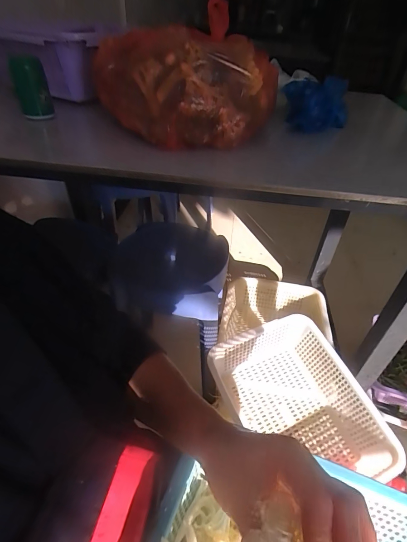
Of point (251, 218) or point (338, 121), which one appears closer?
point (338, 121)

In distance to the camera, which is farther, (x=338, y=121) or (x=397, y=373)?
(x=397, y=373)

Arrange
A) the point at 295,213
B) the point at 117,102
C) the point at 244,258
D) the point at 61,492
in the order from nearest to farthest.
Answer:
1. the point at 61,492
2. the point at 117,102
3. the point at 295,213
4. the point at 244,258

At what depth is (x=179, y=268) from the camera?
2.325ft

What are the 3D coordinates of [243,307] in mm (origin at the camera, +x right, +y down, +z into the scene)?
(149, 135, 1144)

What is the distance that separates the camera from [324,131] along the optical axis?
56.0 cm

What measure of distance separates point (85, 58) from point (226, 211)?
44.52 inches

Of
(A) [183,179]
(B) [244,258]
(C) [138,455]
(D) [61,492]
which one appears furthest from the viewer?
(B) [244,258]

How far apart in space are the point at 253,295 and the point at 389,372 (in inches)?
20.00

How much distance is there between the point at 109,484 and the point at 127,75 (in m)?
0.473

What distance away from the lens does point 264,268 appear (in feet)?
4.570

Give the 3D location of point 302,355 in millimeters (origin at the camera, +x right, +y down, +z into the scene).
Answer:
(268, 227, 823)

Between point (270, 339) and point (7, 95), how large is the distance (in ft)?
2.637

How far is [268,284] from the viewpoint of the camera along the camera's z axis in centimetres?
113.9

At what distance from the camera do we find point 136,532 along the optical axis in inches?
9.31

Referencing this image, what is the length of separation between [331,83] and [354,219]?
103.2 centimetres

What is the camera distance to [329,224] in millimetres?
1162

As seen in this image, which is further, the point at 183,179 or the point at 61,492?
the point at 183,179

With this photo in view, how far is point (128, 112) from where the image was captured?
0.445 meters

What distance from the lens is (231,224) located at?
1616 mm

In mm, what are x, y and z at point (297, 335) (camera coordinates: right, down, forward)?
(250, 170, 811)

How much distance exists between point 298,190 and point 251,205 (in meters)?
1.157

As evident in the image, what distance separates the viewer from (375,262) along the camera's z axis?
61.46 inches
